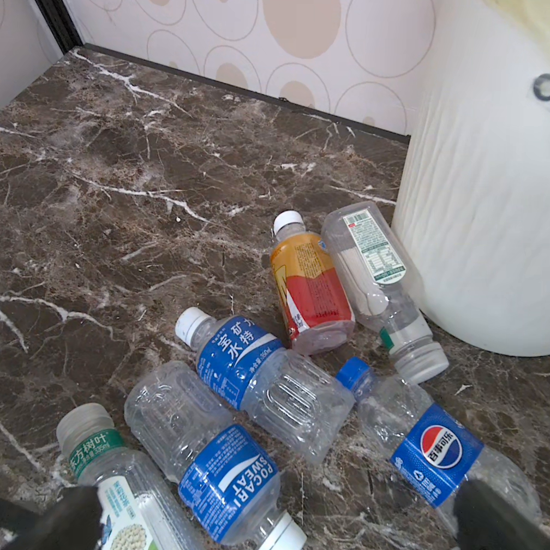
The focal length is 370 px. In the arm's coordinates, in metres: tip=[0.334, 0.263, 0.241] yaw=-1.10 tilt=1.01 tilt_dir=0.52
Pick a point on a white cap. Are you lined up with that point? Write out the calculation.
White cap: at (284, 543)
Spot straight below the gripper: (292, 517)
Offset right in the image ≈ -0.006 m
Offset up in the image ≈ -0.014 m
Image right, in the arm's axes = (cos(yaw), sin(yaw)) = (cos(-1.10), sin(-1.10)) = (0.454, -0.891)
Image up, in the arm's axes = (-sin(yaw), cos(yaw)) = (0.891, 0.454)
Move = offset right * image right + offset up * image up = -0.006 * (0.454, -0.891) + (-0.014) * (0.891, 0.454) = (-0.015, -0.001) m
Goal = tip + move = (0.334, 0.263) + (-0.015, -0.001) = (0.319, 0.262) m
Length of the move = sqrt((-0.015)^2 + (-0.001)^2) = 0.015 m
Lined up (within 0.02 m)? 0.015 < 0.02, so yes
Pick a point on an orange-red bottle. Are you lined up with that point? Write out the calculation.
Orange-red bottle: at (317, 311)
Spot straight below the gripper: (292, 517)
Offset right in the image ≈ 0.024 m
Offset up in the image ≈ 0.138 m
Image right, in the arm's axes = (cos(yaw), sin(yaw)) = (cos(-1.10), sin(-1.10)) = (0.454, -0.891)
Image up, in the arm's axes = (-sin(yaw), cos(yaw)) = (0.891, 0.454)
Move = offset right * image right + offset up * image up = 0.024 * (0.454, -0.891) + 0.138 * (0.891, 0.454) = (0.134, 0.041) m
Goal = tip + move = (0.334, 0.263) + (0.134, 0.041) = (0.468, 0.304) m
Length of the move = sqrt(0.134^2 + 0.041^2) = 0.140 m
Lined up (within 0.02 m)? 0.140 >= 0.02, so no
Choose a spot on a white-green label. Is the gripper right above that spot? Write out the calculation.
White-green label: at (386, 267)
Spot straight below the gripper: (292, 517)
Offset right in the image ≈ 0.086 m
Offset up in the image ≈ 0.176 m
Image right, in the arm's axes = (cos(yaw), sin(yaw)) = (cos(-1.10), sin(-1.10)) = (0.454, -0.891)
Image up, in the arm's axes = (-sin(yaw), cos(yaw)) = (0.891, 0.454)
Move = offset right * image right + offset up * image up = 0.086 * (0.454, -0.891) + 0.176 * (0.891, 0.454) = (0.196, 0.003) m
Goal = tip + move = (0.334, 0.263) + (0.196, 0.003) = (0.530, 0.266) m
Length of the move = sqrt(0.196^2 + 0.003^2) = 0.196 m
Lined up (within 0.02 m)? 0.196 >= 0.02, so no
